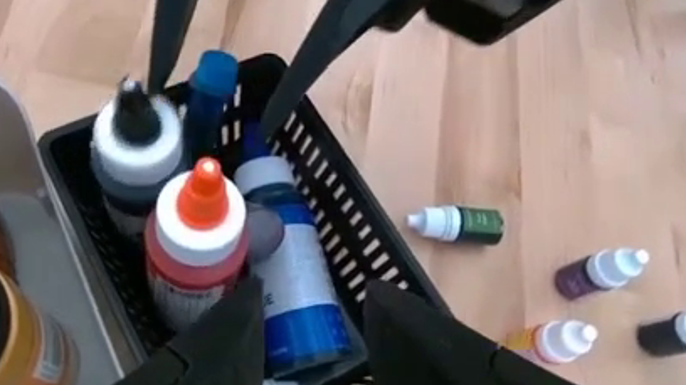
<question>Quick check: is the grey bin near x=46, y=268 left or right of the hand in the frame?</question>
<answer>Left</answer>
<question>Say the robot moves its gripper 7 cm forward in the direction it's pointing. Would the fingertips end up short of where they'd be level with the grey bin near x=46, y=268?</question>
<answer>Yes</answer>
